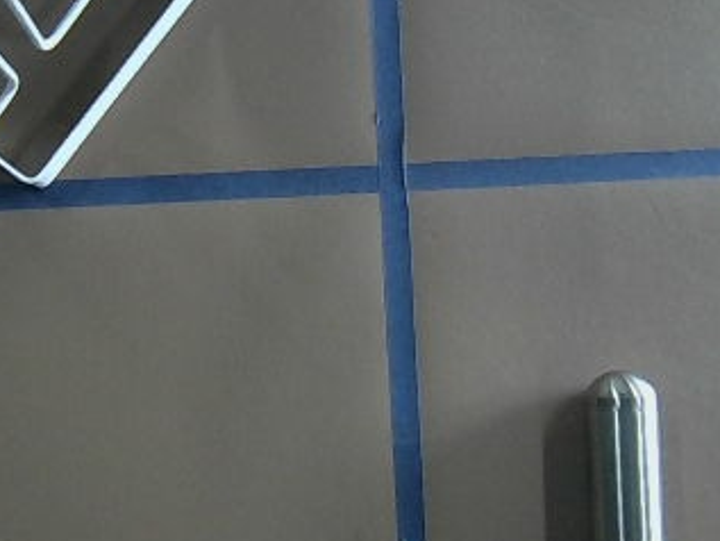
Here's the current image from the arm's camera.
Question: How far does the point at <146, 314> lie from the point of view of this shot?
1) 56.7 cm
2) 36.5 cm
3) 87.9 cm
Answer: 2

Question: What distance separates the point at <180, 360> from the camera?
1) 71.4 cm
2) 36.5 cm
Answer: 2

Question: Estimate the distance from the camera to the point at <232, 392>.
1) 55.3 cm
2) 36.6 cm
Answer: 2

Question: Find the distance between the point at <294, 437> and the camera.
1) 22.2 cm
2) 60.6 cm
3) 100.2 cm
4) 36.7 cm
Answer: 4

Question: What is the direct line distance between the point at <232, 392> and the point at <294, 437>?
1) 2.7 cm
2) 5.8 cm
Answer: 1

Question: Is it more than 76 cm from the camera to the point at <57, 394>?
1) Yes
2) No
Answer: 2

